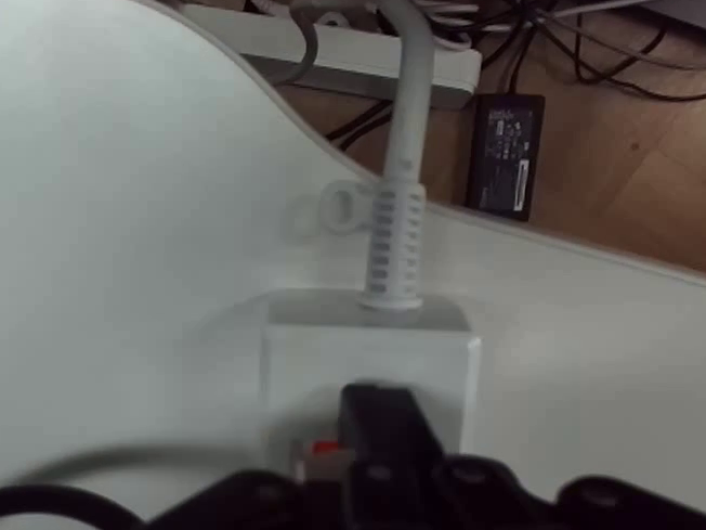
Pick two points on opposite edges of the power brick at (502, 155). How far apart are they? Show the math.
Actual size: about 7.3 cm
Edges: (470, 152), (537, 159)
Apparent size = sqrt((537 - 470)^2 + (159 - 152)^2) = 67 px
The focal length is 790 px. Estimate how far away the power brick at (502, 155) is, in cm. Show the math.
Distance from the camera = focal length * actual size / apparent size = 790 * 7.3 / 67 = 86.1 cm
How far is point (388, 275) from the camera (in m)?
0.185
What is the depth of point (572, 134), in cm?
89.2
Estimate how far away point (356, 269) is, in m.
0.208
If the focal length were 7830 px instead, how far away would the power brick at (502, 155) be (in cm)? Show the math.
Distance from the camera = focal length * actual size / apparent size = 7830 * 7.3 / 67 = 853.1 cm
